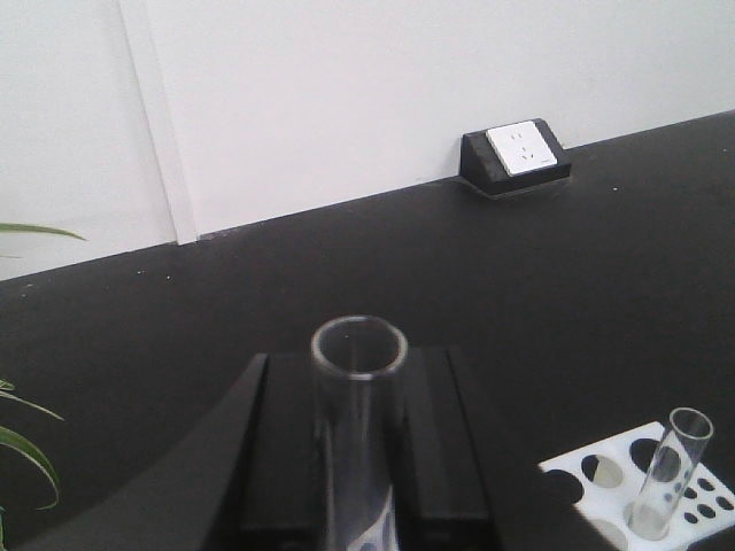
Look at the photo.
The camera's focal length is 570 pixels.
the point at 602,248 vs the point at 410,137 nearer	the point at 602,248
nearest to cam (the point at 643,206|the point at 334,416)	the point at 334,416
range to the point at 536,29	83.8cm
